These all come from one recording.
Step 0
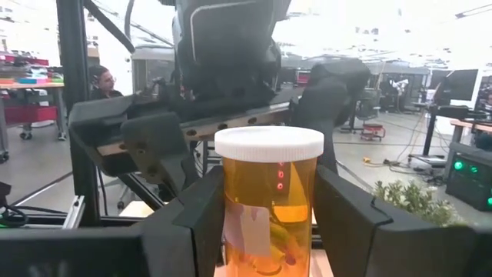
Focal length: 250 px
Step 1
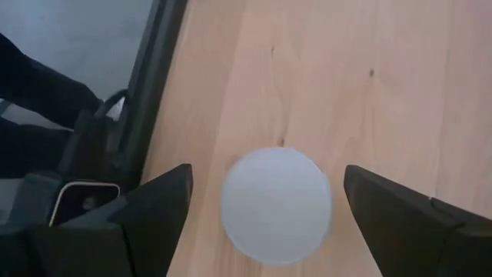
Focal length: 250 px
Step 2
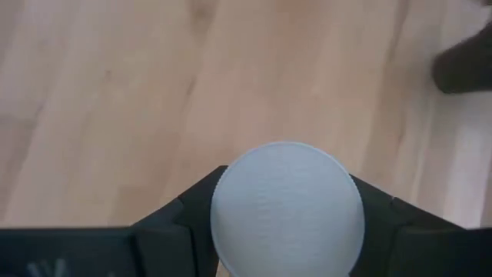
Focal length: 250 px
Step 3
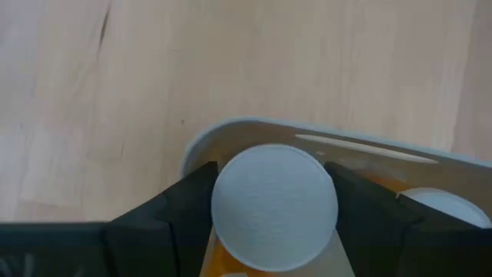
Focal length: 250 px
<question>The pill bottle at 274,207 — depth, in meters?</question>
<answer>0.08 metres</answer>
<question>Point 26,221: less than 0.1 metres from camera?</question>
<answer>Nope</answer>
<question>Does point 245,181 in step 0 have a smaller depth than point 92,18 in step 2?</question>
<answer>Yep</answer>
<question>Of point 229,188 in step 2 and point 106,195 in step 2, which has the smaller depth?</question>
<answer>Point 229,188 in step 2</answer>
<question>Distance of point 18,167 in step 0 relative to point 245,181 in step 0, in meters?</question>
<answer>3.79 metres</answer>
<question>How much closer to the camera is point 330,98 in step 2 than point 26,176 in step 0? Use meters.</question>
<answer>2.30 metres</answer>
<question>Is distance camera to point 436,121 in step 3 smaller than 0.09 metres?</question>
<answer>Nope</answer>
